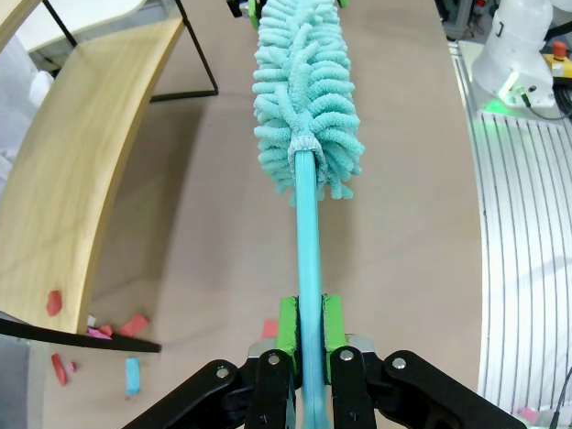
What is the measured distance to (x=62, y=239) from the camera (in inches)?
10.59

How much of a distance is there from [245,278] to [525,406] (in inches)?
20.20

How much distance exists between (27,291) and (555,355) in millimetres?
764

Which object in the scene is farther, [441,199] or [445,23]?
[445,23]

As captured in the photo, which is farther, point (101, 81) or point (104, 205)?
point (101, 81)

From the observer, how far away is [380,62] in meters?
0.51

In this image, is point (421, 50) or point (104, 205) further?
point (421, 50)

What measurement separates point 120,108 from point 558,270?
729mm

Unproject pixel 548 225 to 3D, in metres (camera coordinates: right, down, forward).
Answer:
(0.499, 0.019, 0.494)

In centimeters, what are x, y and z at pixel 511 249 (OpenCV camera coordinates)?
(40.0, 6.1, 49.3)

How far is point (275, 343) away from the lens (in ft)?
0.39

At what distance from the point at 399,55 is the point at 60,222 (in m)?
0.55

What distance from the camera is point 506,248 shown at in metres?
0.49

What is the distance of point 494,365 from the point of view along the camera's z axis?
426 millimetres

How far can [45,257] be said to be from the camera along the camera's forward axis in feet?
0.87

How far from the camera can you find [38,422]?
348 millimetres

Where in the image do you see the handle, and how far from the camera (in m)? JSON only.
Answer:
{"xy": [309, 271], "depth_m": 0.135}

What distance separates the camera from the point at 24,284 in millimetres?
258
